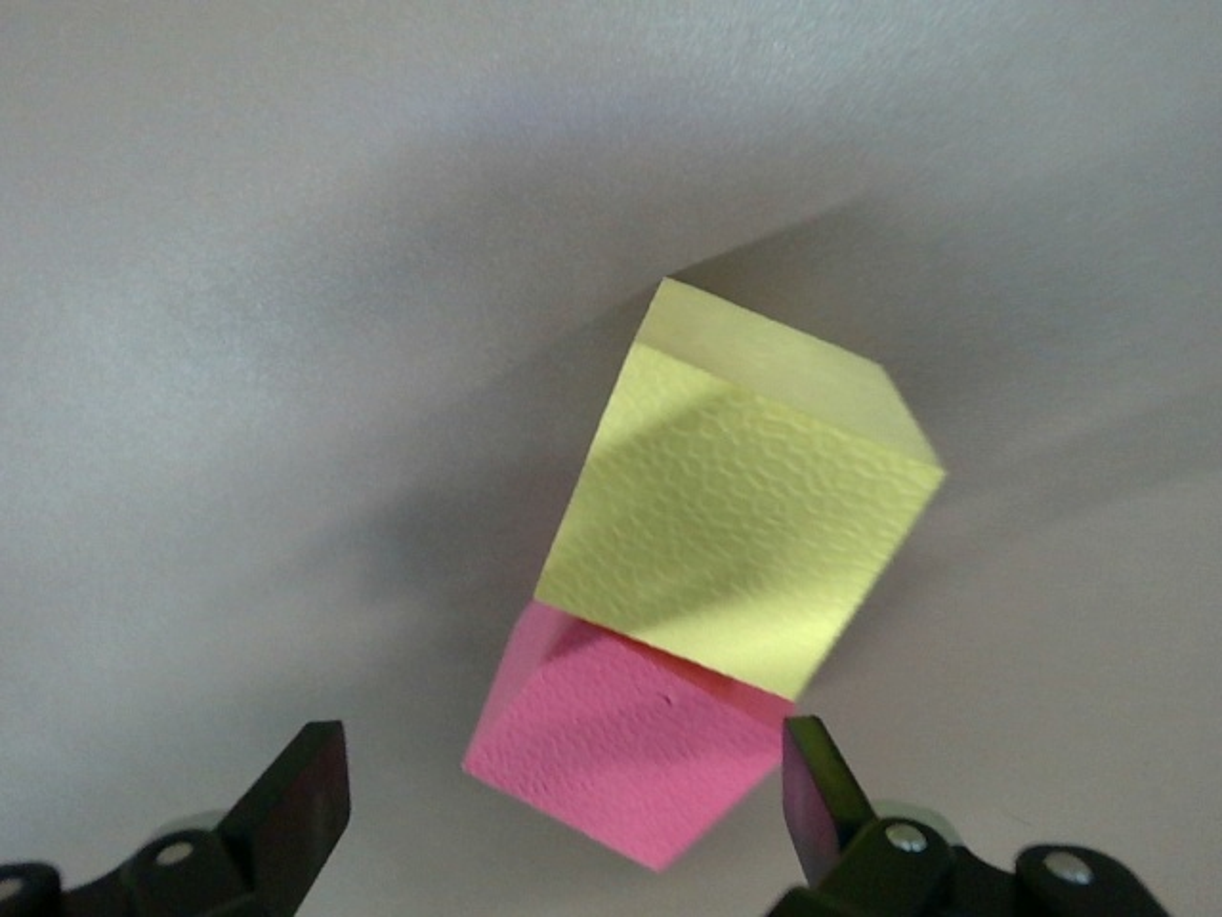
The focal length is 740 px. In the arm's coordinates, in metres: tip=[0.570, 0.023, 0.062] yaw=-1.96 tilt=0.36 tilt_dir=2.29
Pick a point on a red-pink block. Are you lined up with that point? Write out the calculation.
Red-pink block: pixel (621, 744)
Where the gripper would land: (574, 702)
Offset right in the image ≈ 0.012 m
Offset up in the image ≈ -0.010 m
Image right, in the arm's axes = (cos(yaw), sin(yaw)) = (cos(-1.96), sin(-1.96)) = (-0.379, -0.925)
Image up, in the arm's axes = (-sin(yaw), cos(yaw)) = (0.925, -0.379)
Move = offset right × image right + offset up × image up = 0.012 × (-0.379, -0.925) + (-0.010) × (0.925, -0.379) = (-0.014, -0.007) m
New position = tip + move = (0.570, 0.023) + (-0.014, -0.007) = (0.556, 0.016) m
Length of the move = √((-0.014)² + (-0.007)²) = 0.016 m
Lined up (within 0.02 m)? 0.016 < 0.02, so yes
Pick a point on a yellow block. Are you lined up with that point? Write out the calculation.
Yellow block: pixel (743, 490)
Where the gripper would land: (574, 702)
Offset right in the image ≈ 0.035 m
Offset up in the image ≈ 0.060 m
Image right, in the arm's axes = (cos(yaw), sin(yaw)) = (cos(-1.96), sin(-1.96)) = (-0.379, -0.925)
Image up, in the arm's axes = (-sin(yaw), cos(yaw)) = (0.925, -0.379)
Move = offset right × image right + offset up × image up = 0.035 × (-0.379, -0.925) + 0.060 × (0.925, -0.379) = (0.042, -0.055) m
New position = tip + move = (0.570, 0.023) + (0.042, -0.055) = (0.612, -0.032) m
Length of the move = √(0.042² + (-0.055)²) = 0.069 m
Lined up (within 0.02 m)? 0.069 ≥ 0.02, so no
